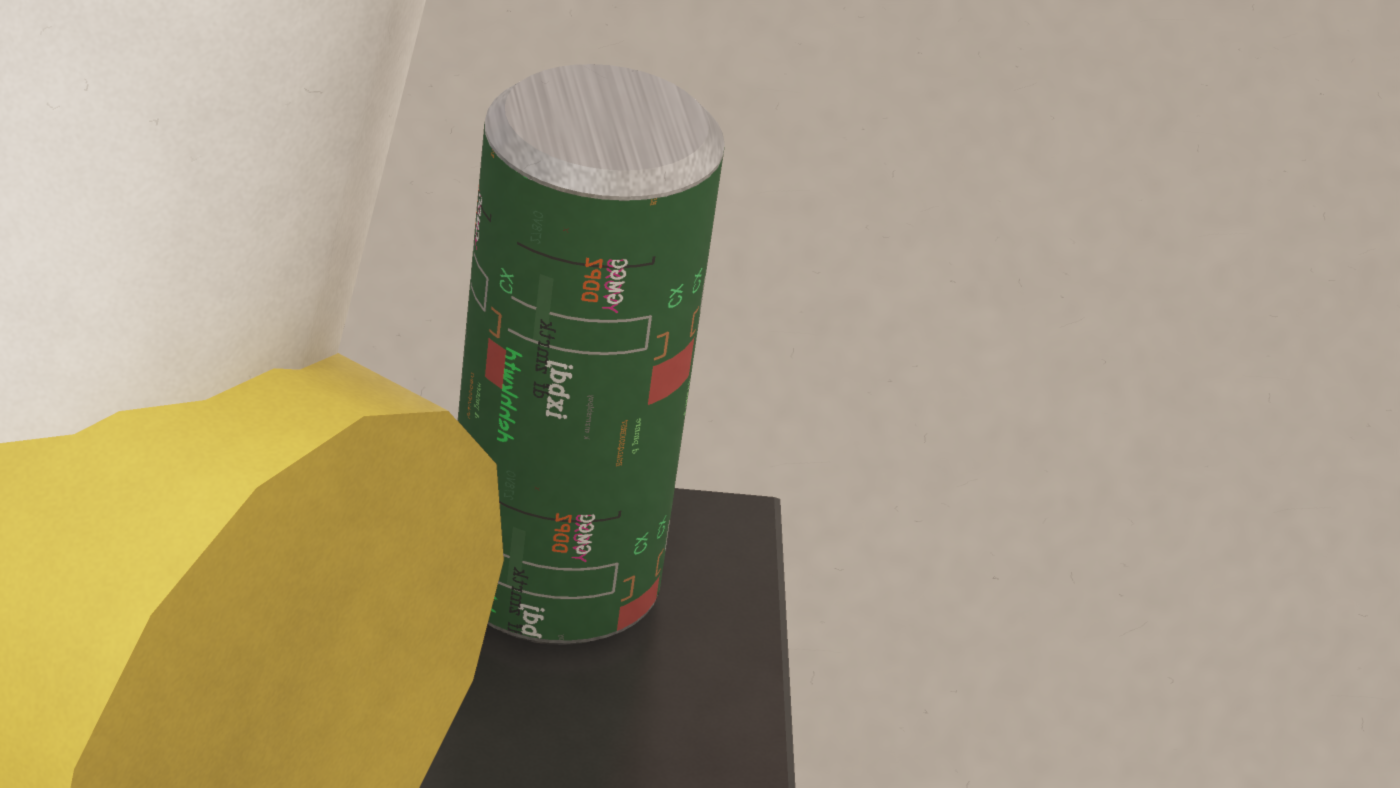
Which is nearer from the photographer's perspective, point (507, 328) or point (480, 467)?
point (480, 467)

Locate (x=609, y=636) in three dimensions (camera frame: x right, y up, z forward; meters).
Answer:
(-0.022, -0.059, 0.706)

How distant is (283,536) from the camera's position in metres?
0.403

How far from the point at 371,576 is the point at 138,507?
0.155 ft

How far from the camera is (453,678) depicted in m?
0.467

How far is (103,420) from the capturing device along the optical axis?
0.401 metres

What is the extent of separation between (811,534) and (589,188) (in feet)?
4.607

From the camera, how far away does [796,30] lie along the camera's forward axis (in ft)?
8.527

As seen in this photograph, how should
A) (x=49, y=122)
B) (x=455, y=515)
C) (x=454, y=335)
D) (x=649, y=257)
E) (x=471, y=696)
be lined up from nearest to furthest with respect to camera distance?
(x=49, y=122) < (x=455, y=515) < (x=649, y=257) < (x=471, y=696) < (x=454, y=335)

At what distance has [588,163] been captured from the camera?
2.047 ft

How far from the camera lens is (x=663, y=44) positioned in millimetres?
2549

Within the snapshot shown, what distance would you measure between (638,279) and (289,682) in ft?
0.752

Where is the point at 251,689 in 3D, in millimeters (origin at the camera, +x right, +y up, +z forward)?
(-64, -42, 414)

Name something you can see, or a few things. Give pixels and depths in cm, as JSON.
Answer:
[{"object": "can", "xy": [586, 336], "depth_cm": 64.3}]

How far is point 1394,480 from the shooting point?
7.058 feet

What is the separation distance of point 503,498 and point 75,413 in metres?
0.279

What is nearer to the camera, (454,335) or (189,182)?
(189,182)

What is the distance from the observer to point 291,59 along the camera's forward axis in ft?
1.276
